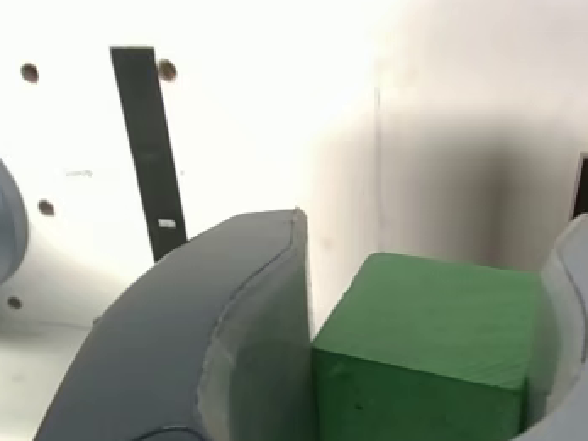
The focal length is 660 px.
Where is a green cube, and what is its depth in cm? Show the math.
Location: (421, 351)
Endpoints: (314, 360), (524, 384)
Apparent size = √((524 - 314)² + (384 - 360)²) = 211 px
Physical size ≈ 3.7 cm
Depth = focal length × physical size / apparent size = 660 × 3.7 / 211 = 11.6 cm
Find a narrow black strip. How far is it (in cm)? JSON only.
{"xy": [134, 63], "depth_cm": 27.3}
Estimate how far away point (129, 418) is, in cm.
7.7
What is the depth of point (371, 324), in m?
0.124
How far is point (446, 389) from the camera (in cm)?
11.3
